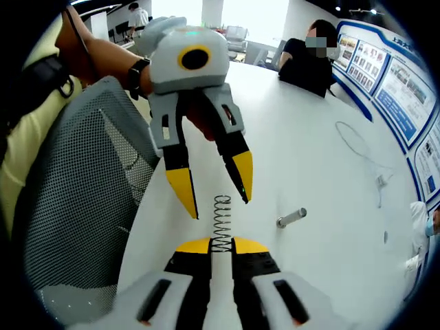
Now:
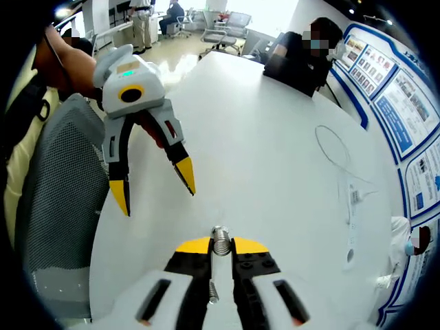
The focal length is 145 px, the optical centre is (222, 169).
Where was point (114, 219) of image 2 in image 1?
[151, 228]
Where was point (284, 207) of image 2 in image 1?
[331, 196]
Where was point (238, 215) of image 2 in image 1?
[295, 207]
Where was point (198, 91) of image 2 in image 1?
hidden
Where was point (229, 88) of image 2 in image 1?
[254, 92]
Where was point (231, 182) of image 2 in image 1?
[282, 175]
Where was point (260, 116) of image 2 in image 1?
[289, 115]
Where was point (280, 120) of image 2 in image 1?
[306, 118]
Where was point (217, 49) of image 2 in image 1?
hidden
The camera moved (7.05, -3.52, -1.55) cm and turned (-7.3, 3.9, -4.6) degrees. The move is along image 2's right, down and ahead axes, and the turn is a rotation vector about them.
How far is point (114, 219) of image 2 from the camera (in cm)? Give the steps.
Match in image 1: (151, 228)
Lens distortion: too large to triangulate
Depth by eye ≈ 18.8 cm
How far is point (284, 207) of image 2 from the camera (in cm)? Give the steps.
Match in image 1: (331, 196)
Lens distortion: too large to triangulate
Depth by eye ≈ 25.3 cm
